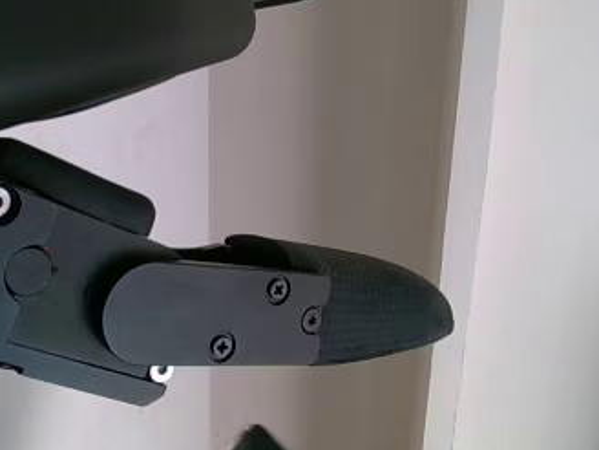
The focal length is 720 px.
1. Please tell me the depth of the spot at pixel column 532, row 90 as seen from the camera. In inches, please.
24.2 inches
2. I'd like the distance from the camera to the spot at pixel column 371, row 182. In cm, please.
57.7 centimeters
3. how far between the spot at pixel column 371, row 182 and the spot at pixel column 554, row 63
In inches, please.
7.1 inches
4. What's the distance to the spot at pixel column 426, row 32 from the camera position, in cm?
53.0 centimeters
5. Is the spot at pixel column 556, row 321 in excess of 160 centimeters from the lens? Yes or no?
no
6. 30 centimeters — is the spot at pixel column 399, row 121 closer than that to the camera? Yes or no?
no
